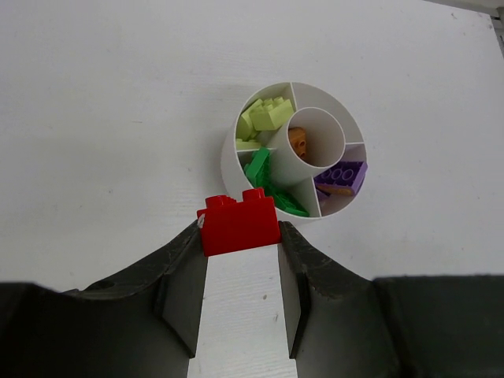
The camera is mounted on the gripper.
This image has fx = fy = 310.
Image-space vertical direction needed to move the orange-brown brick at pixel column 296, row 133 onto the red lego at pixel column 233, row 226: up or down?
down
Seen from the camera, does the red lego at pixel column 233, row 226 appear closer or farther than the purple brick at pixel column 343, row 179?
closer
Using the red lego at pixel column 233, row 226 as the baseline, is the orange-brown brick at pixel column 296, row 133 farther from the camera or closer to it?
farther
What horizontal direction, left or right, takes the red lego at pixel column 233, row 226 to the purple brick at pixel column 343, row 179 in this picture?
right
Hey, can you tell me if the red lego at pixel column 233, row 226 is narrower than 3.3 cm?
yes
